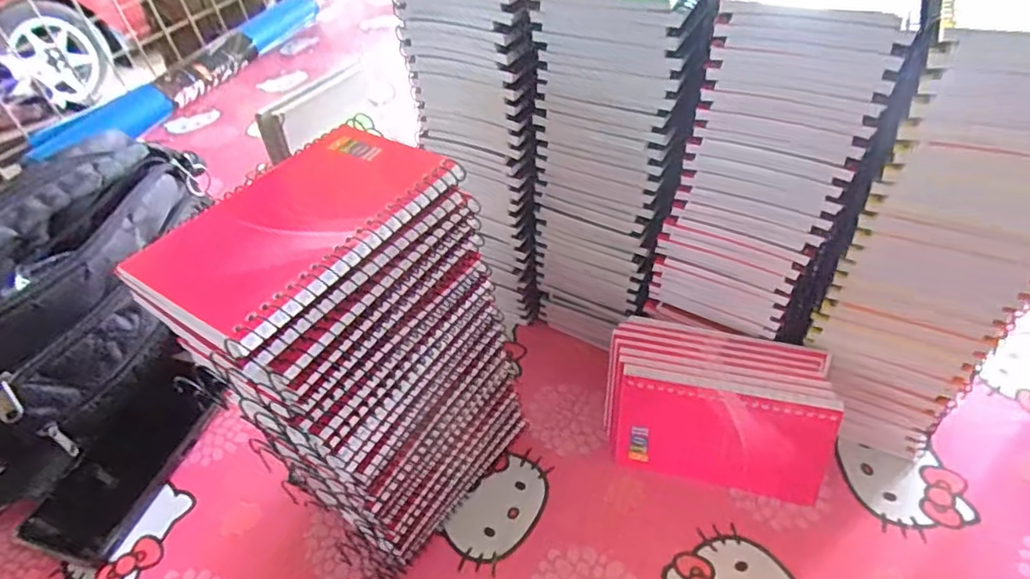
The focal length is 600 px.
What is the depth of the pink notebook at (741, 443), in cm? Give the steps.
Endpoints: (614, 417), (833, 456)
Physical size ~ 14.6 cm
Size in pixels = sqrt((833 - 614)**2 + (456 - 417)**2) = 222 px
Depth = focal length * physical size / size in pixels = 600 * 14.6 / 222 = 39.5 cm
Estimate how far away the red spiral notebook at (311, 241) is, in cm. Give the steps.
Endpoints: (168, 326), (437, 154)
Physical size ~ 14.3 cm
Size in pixels = sqrt((437 - 168)**2 + (326 - 154)**2) = 319 px
Depth = focal length * physical size / size in pixels = 600 * 14.3 / 319 = 26.9 cm
